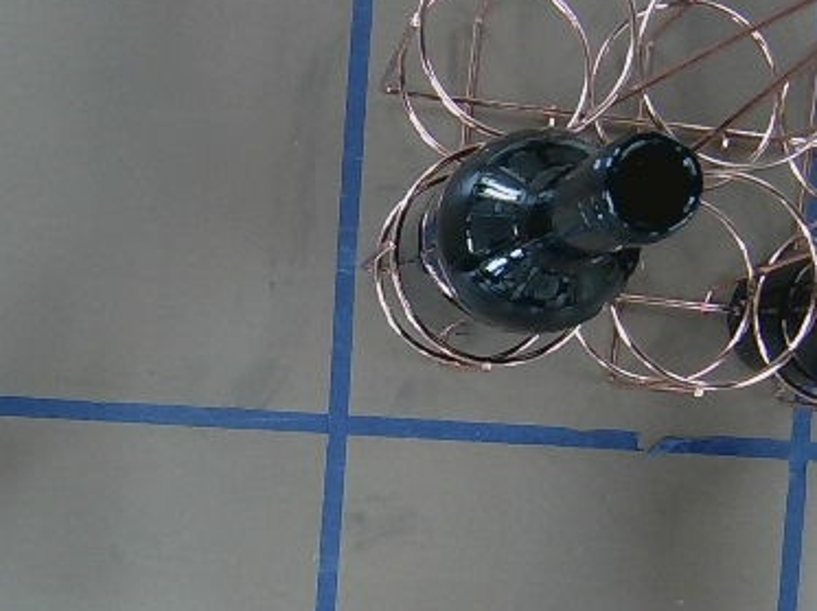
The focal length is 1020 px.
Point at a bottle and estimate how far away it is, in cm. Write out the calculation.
Pixel: (539, 222)
Opposite edges: (487, 146), (627, 278)
Apparent size = sqrt((627 - 487)^2 + (278 - 146)^2) = 192 px
Physical size ≈ 6.6 cm
Distance from the camera = focal length * physical size / apparent size = 1020 * 6.6 / 192 = 35.1 cm
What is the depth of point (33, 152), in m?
0.499
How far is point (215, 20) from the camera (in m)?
0.499
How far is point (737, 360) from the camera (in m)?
0.516
